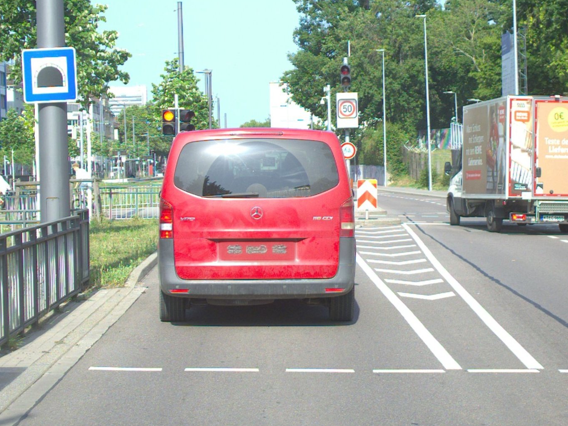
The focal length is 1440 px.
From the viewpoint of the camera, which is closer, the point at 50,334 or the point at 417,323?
the point at 50,334

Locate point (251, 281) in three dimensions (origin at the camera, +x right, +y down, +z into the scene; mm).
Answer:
(-282, 599, 12711)

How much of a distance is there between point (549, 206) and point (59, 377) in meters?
22.0

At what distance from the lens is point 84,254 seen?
16.1m

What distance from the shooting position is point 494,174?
32896 mm

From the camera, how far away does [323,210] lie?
12706mm

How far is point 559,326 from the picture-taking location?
13.7m

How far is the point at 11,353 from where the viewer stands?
1148 centimetres

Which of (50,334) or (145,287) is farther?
(145,287)

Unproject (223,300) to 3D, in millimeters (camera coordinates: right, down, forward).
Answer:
(-539, 768, 12710)

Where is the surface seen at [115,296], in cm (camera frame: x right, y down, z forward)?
(-194, 96, 1653)

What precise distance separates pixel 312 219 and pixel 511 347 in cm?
207

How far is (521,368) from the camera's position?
10811 mm

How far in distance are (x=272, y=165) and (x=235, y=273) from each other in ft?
3.30

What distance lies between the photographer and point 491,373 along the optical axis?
1070cm

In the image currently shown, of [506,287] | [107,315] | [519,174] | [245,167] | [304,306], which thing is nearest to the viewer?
[245,167]

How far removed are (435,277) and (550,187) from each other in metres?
12.1

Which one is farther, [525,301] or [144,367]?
[525,301]

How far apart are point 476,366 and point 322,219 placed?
233 centimetres

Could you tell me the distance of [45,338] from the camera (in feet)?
41.0

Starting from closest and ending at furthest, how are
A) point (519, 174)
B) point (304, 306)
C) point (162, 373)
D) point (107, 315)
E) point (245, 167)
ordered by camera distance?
point (162, 373), point (245, 167), point (304, 306), point (107, 315), point (519, 174)

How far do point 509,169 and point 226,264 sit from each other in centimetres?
1999

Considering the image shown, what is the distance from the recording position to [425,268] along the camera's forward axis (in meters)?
20.8
